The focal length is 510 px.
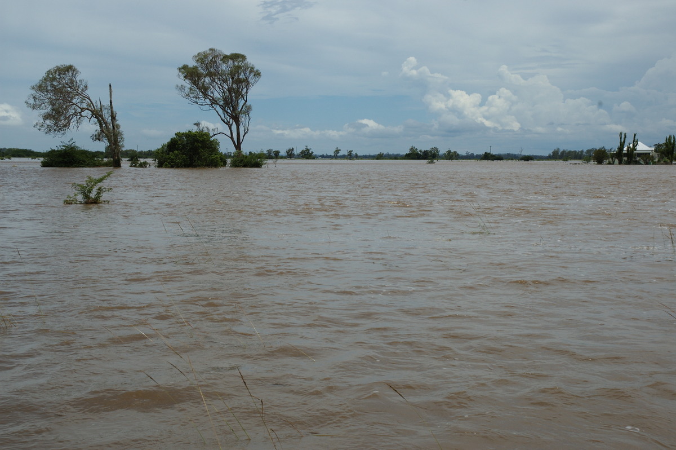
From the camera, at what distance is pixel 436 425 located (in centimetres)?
284

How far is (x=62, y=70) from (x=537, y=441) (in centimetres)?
4794

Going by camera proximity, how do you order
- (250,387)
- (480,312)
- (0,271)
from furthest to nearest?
(0,271)
(480,312)
(250,387)

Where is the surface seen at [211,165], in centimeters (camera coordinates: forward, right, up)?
(4791, -1187, 558)

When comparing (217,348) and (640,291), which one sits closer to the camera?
(217,348)

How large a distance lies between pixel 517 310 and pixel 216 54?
50866mm

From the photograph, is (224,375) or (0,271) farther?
(0,271)

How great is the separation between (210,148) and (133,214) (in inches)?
1406

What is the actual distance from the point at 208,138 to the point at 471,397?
150 feet

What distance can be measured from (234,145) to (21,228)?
4495 cm

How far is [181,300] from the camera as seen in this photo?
5.25 metres

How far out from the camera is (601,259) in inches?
279

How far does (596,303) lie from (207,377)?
152 inches

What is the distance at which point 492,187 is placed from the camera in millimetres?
22656

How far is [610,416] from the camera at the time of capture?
2.92 meters

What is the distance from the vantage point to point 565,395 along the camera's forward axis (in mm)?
3156

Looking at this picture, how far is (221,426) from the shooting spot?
111 inches

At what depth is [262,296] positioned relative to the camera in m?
5.43

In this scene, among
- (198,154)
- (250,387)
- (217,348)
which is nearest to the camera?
(250,387)

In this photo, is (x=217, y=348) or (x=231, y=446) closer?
(x=231, y=446)

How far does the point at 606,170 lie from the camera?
43.8m

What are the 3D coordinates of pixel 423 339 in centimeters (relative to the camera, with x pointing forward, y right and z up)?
(411, 69, -92)

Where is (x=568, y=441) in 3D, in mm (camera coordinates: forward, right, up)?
(2674, 1205, -1134)
